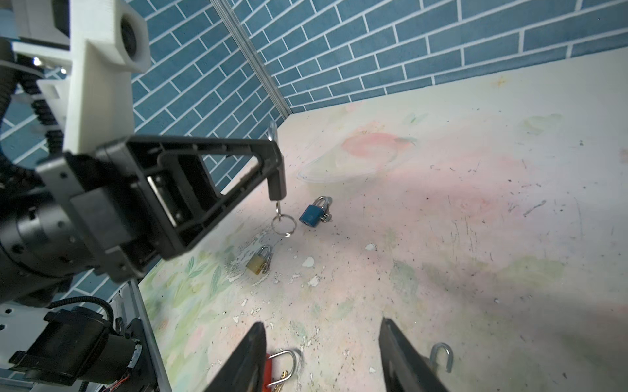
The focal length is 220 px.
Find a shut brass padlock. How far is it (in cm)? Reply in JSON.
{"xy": [255, 266], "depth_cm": 39.4}
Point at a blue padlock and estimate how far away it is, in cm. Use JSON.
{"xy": [310, 215], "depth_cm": 39.9}
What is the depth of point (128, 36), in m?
0.129
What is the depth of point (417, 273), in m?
0.260
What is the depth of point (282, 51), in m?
0.709
